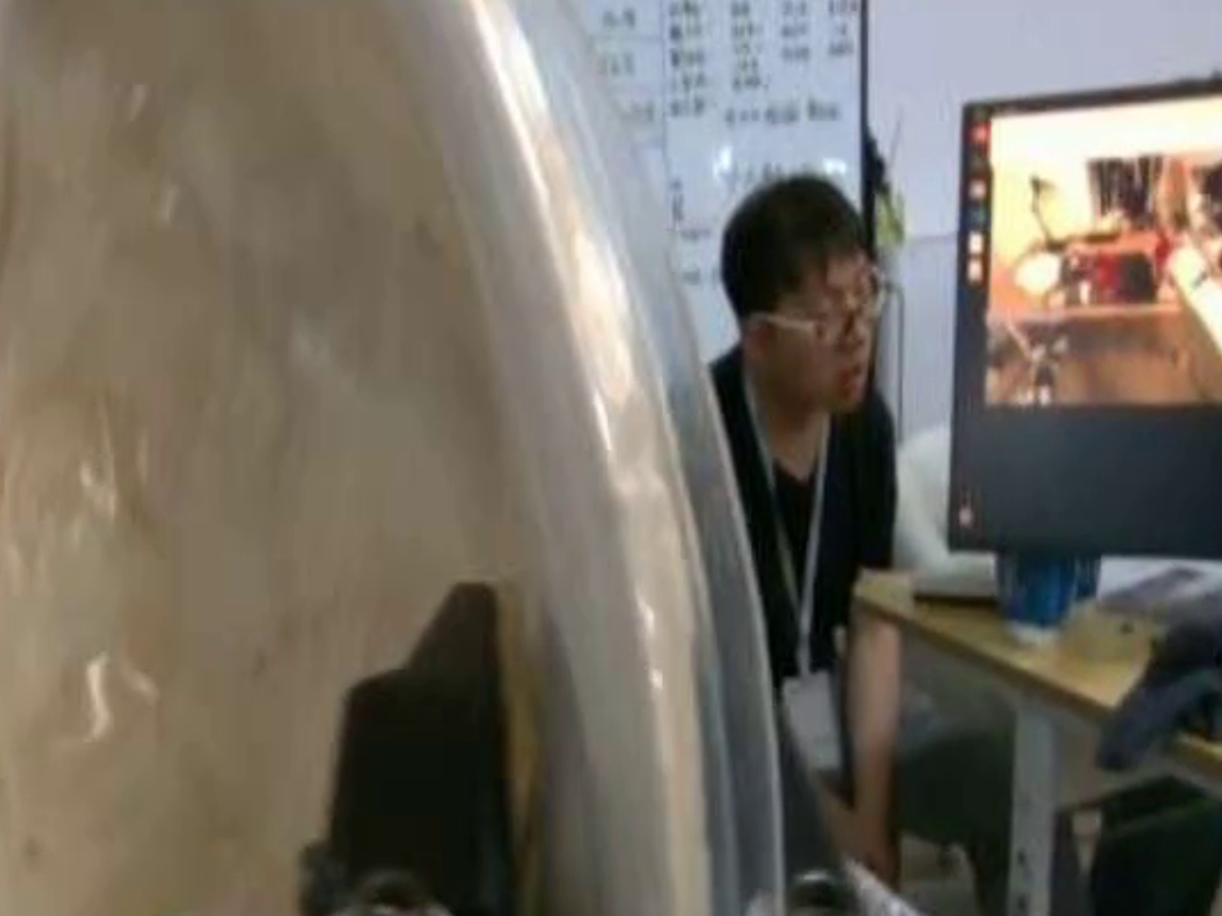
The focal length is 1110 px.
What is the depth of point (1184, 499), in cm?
111.3
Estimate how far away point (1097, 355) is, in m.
1.137
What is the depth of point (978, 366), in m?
1.200
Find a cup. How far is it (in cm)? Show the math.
Pixel: (1040, 588)
Opposite edges: (1001, 599), (1086, 599)
Apparent span = 1086 - 1001 = 85 px
Actual span ≈ 9.8 cm
Distance = focal length × actual span / apparent span = 1110 × 9.8 / 85 = 128.0 cm
